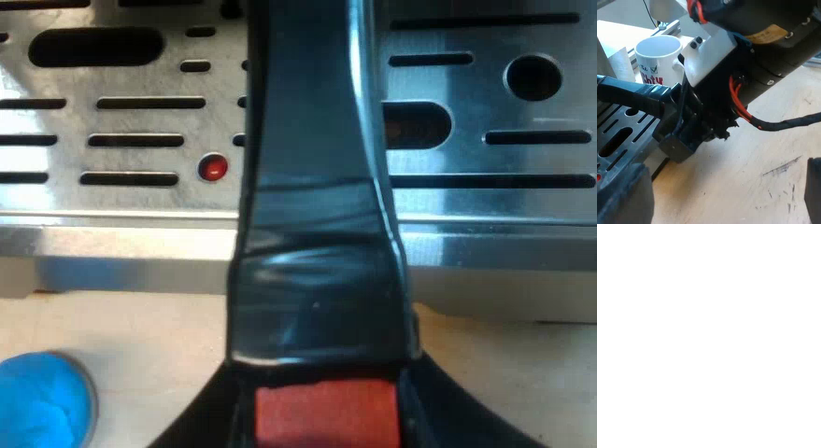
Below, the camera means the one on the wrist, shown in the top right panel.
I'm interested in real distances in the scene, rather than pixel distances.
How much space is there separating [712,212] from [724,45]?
225 mm

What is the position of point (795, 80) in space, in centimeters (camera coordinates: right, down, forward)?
(17.0, -6.2, 55.1)

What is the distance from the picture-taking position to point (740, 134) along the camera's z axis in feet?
1.467

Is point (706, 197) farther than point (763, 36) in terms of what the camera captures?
Yes

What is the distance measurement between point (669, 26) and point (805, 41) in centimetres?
57.2

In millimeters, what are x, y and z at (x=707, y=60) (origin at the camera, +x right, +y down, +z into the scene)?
(-1, -37, 205)

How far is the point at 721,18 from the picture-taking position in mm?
157

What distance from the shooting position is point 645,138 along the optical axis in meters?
0.372

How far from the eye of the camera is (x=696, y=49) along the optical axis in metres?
0.216

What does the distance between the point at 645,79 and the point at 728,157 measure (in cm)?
20.5

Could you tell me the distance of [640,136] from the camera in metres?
0.378

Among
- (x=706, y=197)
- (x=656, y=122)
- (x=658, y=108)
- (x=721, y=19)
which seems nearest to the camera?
(x=721, y=19)

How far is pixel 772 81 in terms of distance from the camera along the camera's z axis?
206mm

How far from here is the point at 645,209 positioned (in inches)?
4.36

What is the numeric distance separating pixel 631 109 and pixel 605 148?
0.250ft

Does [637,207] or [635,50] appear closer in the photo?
[637,207]

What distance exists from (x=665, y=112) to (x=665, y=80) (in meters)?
0.237

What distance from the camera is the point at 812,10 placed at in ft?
0.531

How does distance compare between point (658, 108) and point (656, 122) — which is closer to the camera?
point (658, 108)

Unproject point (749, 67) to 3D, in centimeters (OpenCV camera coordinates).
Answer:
(2.8, -3.1, 19.9)

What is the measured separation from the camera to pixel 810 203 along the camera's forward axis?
11.3 centimetres

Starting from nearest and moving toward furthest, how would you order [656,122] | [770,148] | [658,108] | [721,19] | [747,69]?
[721,19]
[747,69]
[658,108]
[656,122]
[770,148]

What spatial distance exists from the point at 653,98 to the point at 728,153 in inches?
7.34
